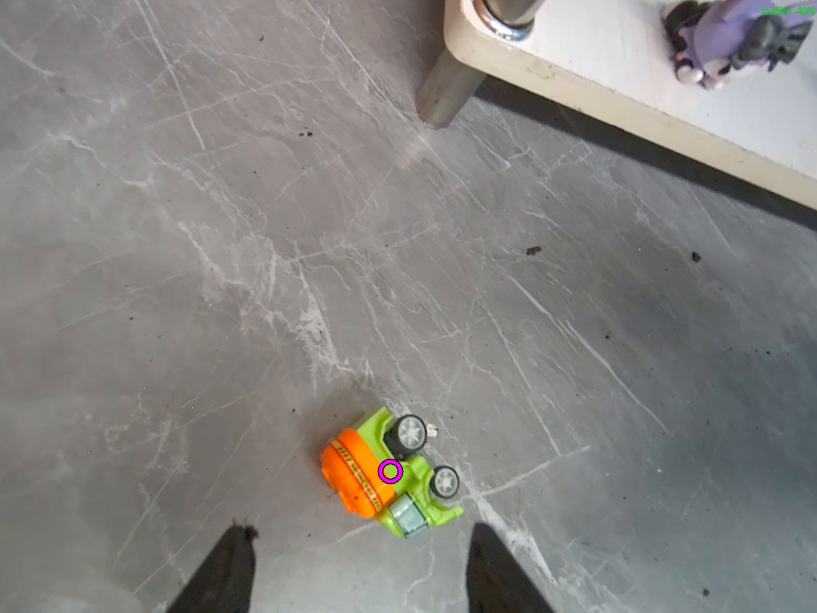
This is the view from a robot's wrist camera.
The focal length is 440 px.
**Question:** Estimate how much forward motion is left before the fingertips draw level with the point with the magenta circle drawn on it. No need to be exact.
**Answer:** 60 mm

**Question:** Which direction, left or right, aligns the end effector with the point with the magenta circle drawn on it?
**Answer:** Right

